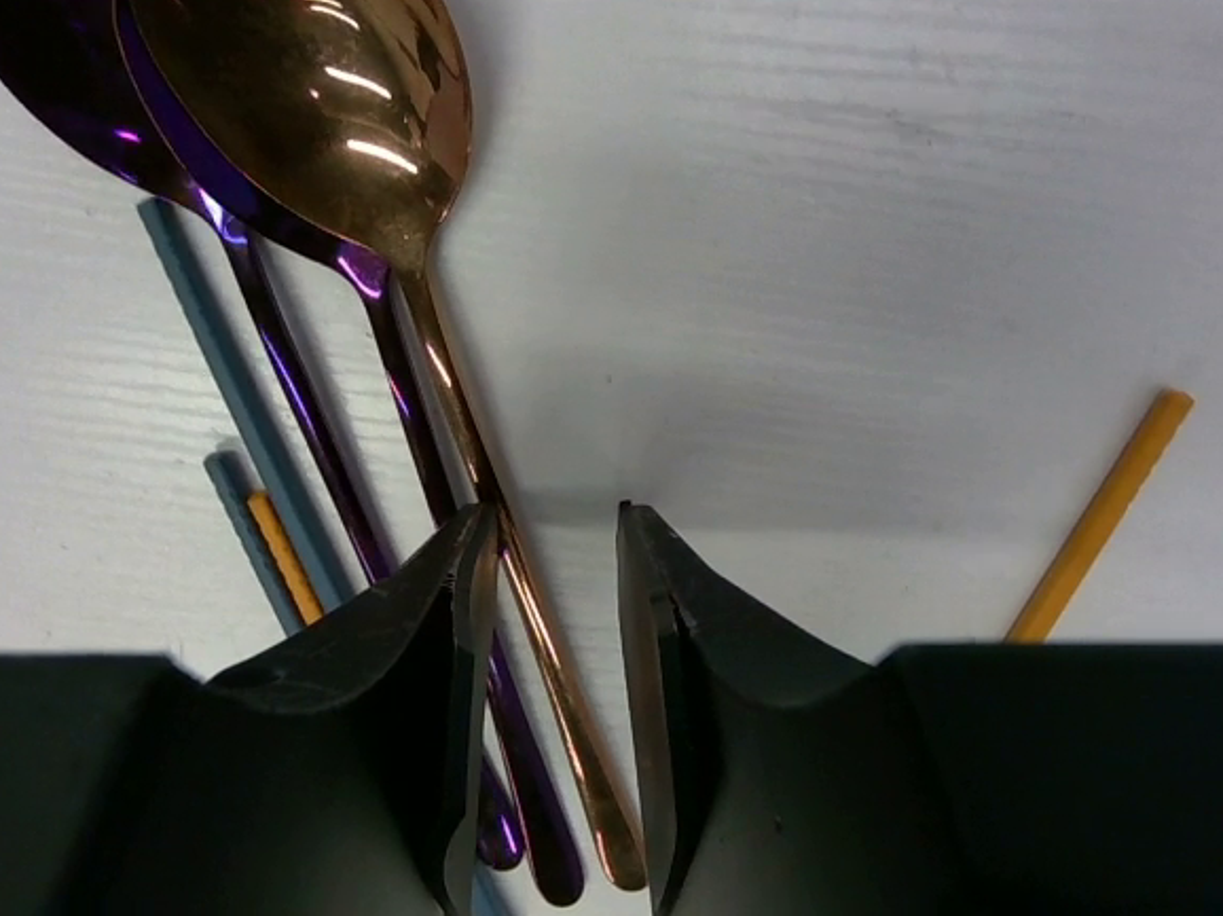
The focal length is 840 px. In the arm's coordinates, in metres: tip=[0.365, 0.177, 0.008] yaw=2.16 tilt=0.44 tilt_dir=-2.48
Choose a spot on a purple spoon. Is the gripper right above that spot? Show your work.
Purple spoon: at (32, 28)
Spot straight below the gripper: (554, 511)
Offset right in the picture: about -0.068 m
Offset up in the picture: about 0.082 m
Picture right, in the arm's axes = (cos(yaw), sin(yaw)) = (cos(2.16), sin(2.16)) = (-0.556, 0.831)
Picture up, in the arm's axes = (-sin(yaw), cos(yaw)) = (-0.831, -0.556)
Move = offset right * picture right + offset up * picture up = -0.068 * (-0.556, 0.831) + 0.082 * (-0.831, -0.556) = (-0.030, -0.102) m
New position = tip + move = (0.365, 0.177) + (-0.030, -0.102) = (0.335, 0.075) m
Distance to move = sqrt((-0.030)^2 + (-0.102)^2) = 0.106 m
Lined up (within 0.02 m)? 0.106 >= 0.02, so no
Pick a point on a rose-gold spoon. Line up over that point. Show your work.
Rose-gold spoon: at (297, 81)
Spot straight below the gripper: (554, 511)
Offset right in the picture: about -0.034 m
Offset up in the picture: about 0.075 m
Picture right, in the arm's axes = (cos(yaw), sin(yaw)) = (cos(2.16), sin(2.16)) = (-0.556, 0.831)
Picture up, in the arm's axes = (-sin(yaw), cos(yaw)) = (-0.831, -0.556)
Move = offset right * picture right + offset up * picture up = -0.034 * (-0.556, 0.831) + 0.075 * (-0.831, -0.556) = (-0.043, -0.070) m
New position = tip + move = (0.365, 0.177) + (-0.043, -0.070) = (0.322, 0.107) m
Distance to move = sqrt((-0.043)^2 + (-0.070)^2) = 0.082 m
Lined up to begin with (within 0.02 m)? 0.082 >= 0.02, so no
